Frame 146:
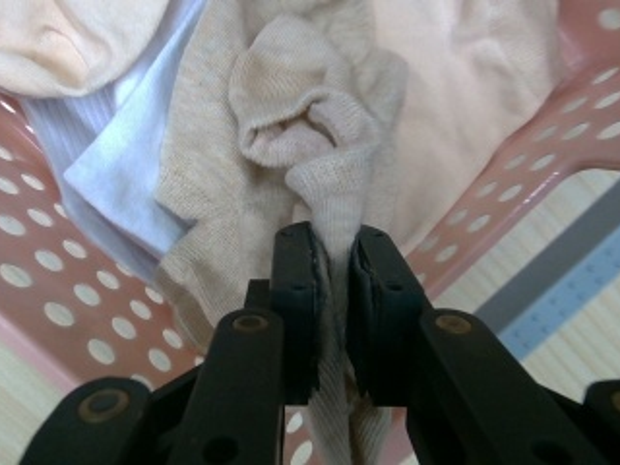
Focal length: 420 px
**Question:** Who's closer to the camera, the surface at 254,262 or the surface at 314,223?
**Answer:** the surface at 314,223

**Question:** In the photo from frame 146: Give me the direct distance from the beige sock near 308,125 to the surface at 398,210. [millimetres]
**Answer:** approx. 67 mm

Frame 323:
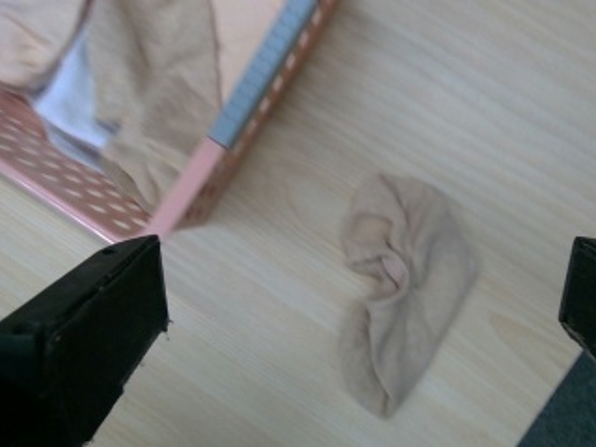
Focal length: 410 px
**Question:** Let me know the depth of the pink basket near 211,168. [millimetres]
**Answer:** approx. 184 mm

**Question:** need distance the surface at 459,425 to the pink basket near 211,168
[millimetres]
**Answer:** approx. 218 mm

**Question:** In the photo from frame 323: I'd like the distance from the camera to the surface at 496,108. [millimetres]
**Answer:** approx. 242 mm

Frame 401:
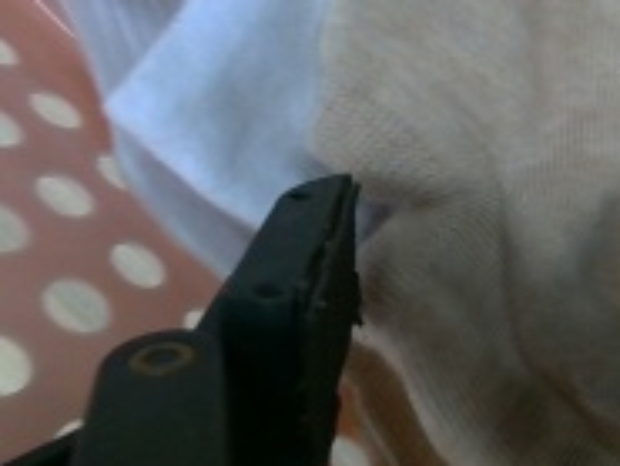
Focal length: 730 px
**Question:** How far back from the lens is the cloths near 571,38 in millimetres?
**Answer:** approx. 105 mm

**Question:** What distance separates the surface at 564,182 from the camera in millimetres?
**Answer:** approx. 101 mm

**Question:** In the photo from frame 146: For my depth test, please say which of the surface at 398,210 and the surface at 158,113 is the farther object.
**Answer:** the surface at 398,210

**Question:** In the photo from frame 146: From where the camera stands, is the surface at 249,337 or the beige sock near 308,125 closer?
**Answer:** the surface at 249,337

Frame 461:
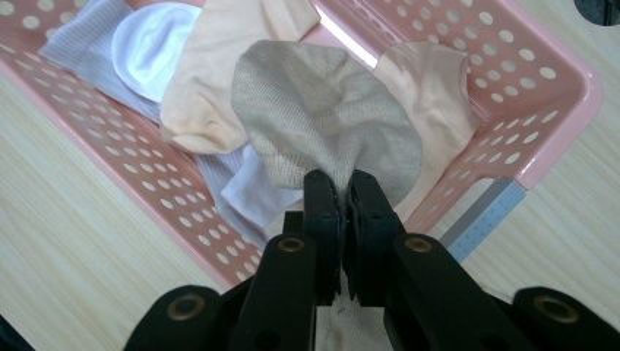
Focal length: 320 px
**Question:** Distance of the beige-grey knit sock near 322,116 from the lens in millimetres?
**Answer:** approx. 129 mm

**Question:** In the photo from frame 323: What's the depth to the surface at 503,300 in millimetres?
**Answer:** approx. 244 mm

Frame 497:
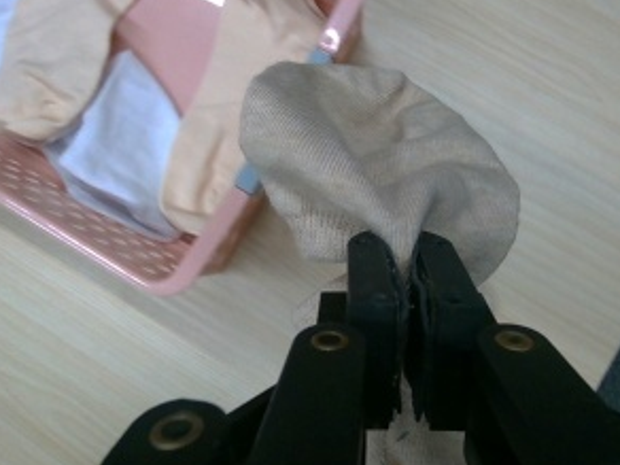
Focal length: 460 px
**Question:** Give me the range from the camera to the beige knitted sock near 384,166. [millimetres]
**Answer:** approx. 129 mm

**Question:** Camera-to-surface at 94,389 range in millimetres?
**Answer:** approx. 317 mm

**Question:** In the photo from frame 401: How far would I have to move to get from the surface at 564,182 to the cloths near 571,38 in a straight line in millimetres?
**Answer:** approx. 23 mm

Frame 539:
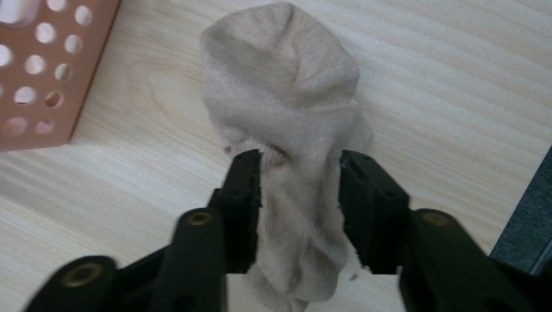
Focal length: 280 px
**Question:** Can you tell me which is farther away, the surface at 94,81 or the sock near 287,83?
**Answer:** the surface at 94,81

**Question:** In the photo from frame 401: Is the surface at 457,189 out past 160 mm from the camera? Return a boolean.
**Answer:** false

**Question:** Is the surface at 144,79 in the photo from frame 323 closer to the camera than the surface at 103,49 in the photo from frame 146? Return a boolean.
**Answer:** false

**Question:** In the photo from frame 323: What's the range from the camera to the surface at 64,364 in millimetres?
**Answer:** approx. 61 mm

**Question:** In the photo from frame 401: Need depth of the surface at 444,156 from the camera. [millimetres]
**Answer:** approx. 104 mm

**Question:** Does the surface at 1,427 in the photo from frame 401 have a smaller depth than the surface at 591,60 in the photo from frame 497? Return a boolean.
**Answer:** true

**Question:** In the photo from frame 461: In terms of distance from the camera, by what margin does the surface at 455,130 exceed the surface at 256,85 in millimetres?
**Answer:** approx. 105 mm

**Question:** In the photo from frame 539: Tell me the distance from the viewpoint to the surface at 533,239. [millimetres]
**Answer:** approx. 747 mm

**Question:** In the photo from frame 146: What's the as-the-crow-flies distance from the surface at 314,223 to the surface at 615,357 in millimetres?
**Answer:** approx. 185 mm

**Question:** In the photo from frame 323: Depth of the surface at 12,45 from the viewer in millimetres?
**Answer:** approx. 262 mm

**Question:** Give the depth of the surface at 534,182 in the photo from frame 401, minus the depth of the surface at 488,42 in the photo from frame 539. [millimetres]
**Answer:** -43 mm

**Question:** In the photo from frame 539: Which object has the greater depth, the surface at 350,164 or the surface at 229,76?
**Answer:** the surface at 229,76

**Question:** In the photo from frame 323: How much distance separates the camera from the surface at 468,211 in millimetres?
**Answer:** approx. 246 mm

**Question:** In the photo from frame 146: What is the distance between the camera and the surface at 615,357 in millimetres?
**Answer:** approx. 205 mm

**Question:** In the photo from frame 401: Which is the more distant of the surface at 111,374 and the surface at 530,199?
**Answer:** the surface at 530,199

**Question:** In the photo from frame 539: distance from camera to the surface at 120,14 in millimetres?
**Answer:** approx. 160 mm

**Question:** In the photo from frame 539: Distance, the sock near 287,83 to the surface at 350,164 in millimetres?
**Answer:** approx. 60 mm

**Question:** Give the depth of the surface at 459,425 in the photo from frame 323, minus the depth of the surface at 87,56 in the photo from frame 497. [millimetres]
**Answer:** -58 mm

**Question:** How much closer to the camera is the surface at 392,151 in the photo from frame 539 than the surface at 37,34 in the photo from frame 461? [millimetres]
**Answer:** 58 mm

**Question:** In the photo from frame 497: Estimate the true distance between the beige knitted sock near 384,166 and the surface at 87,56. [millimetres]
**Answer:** approx. 258 mm

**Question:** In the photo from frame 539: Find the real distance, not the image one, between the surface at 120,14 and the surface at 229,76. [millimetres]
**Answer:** approx. 86 mm

